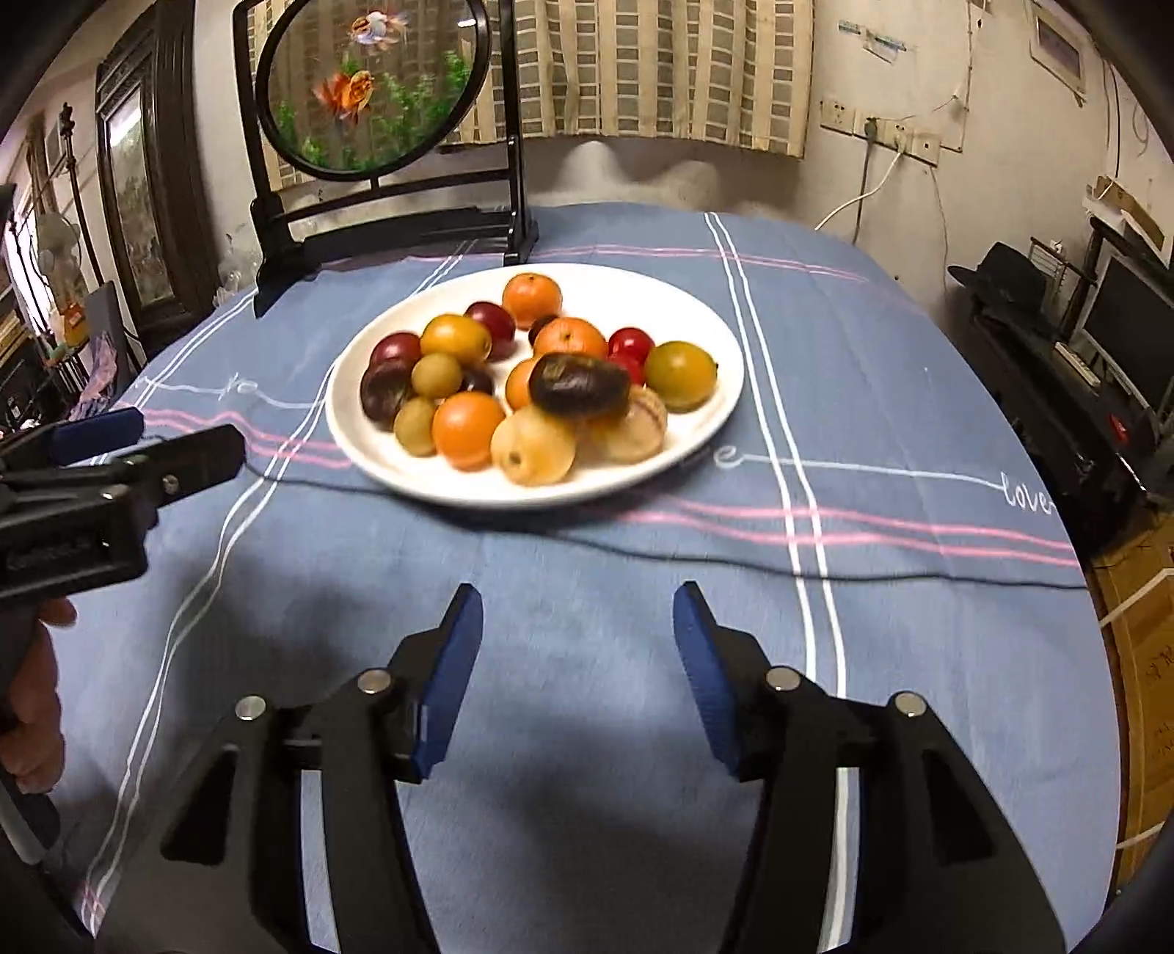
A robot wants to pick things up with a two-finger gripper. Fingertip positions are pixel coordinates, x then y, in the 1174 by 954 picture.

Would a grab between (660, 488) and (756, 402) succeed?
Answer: No

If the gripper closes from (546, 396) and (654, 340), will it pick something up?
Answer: Yes

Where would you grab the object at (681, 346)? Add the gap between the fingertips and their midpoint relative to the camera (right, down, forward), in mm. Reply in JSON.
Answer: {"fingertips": [[519, 352], [611, 399]], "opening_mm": 79, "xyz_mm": [-12, -63, 265]}

